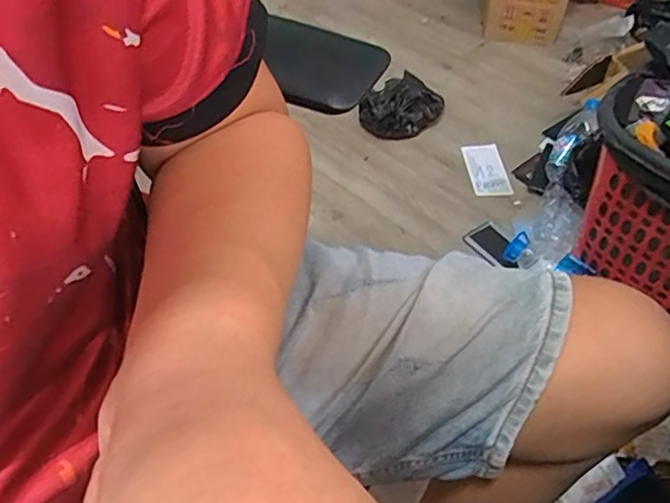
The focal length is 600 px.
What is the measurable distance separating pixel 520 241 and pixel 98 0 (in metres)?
0.938

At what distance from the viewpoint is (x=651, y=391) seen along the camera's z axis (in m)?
0.405

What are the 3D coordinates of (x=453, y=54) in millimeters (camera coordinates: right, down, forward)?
(321, -534, 1636)

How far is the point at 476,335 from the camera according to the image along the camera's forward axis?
42.5cm

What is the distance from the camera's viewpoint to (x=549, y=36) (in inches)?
67.99

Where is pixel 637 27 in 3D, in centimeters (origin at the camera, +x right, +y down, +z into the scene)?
(85.3, -63.0, 169.6)

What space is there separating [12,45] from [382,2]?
1.798m

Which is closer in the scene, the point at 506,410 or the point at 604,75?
the point at 506,410

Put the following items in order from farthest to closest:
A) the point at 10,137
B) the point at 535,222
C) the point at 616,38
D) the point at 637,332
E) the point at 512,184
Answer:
the point at 616,38 → the point at 512,184 → the point at 535,222 → the point at 637,332 → the point at 10,137

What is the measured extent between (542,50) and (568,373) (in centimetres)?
148.8

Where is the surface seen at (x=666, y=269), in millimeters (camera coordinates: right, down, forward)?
(495, 27, 898)

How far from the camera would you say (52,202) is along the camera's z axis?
23.7 centimetres

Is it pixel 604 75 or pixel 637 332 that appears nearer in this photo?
pixel 637 332

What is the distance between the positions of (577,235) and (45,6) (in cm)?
102.0

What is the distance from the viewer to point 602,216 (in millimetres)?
951

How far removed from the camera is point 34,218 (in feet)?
0.751

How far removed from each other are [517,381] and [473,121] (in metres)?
1.127

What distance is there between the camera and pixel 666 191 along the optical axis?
813mm

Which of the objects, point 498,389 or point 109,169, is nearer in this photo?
point 109,169

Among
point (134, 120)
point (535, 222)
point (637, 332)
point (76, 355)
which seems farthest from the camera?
point (535, 222)

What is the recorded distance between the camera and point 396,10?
1827 millimetres

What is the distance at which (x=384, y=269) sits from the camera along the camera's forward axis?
46.7 centimetres

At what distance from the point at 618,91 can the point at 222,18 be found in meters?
0.799
